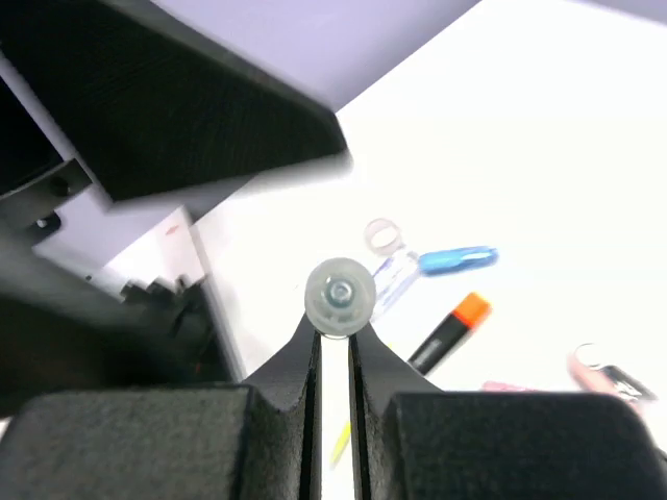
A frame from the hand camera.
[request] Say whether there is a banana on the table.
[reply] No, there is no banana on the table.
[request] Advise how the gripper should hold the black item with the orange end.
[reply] Grip gently around its middle.
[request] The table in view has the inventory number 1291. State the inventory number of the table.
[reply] 1291
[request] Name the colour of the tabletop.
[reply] The tabletop is white.
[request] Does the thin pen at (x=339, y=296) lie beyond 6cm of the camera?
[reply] Yep.
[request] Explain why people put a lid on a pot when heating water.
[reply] A lid traps heat and steam, so the water boils faster.
